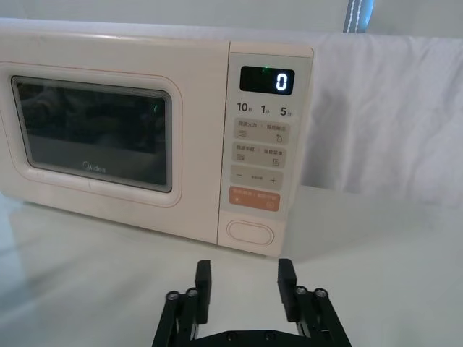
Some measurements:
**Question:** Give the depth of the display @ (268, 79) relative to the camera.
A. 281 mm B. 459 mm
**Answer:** A. 281 mm

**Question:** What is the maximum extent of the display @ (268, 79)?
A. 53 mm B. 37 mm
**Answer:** A. 53 mm

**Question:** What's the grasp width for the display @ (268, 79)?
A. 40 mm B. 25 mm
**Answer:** B. 25 mm

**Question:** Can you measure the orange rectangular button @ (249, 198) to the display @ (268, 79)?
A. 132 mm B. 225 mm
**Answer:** A. 132 mm

